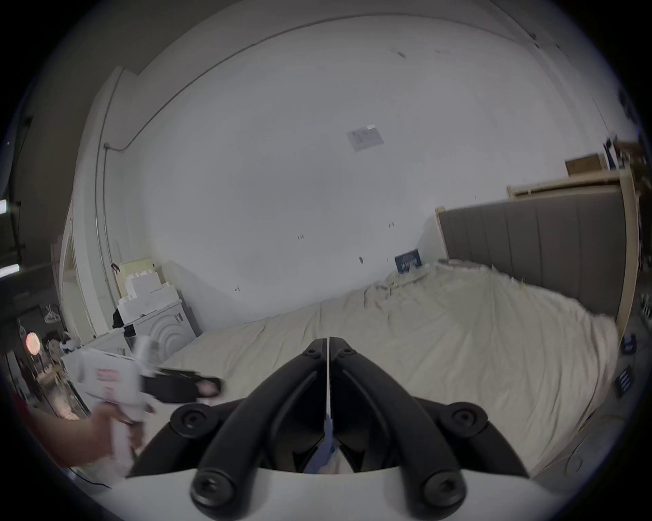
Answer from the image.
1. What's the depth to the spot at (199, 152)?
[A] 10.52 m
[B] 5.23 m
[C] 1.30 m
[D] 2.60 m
[C]
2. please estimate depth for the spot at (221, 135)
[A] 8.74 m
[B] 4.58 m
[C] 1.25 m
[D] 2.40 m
[C]
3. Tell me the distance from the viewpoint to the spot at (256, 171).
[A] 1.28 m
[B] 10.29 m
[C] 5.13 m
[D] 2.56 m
[A]
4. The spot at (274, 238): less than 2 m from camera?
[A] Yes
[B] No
[A]
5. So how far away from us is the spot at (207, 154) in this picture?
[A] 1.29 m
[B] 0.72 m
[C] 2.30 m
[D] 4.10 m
[A]
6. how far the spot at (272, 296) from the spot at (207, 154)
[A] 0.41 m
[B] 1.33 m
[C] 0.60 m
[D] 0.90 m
[B]
